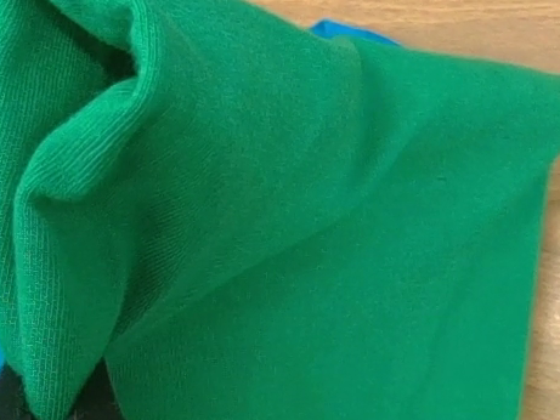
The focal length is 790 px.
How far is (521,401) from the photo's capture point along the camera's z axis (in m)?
0.331

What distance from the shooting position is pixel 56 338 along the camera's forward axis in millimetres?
104

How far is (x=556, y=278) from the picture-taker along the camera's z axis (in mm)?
339

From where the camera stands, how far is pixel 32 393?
10.6 cm

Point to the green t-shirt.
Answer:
(262,221)
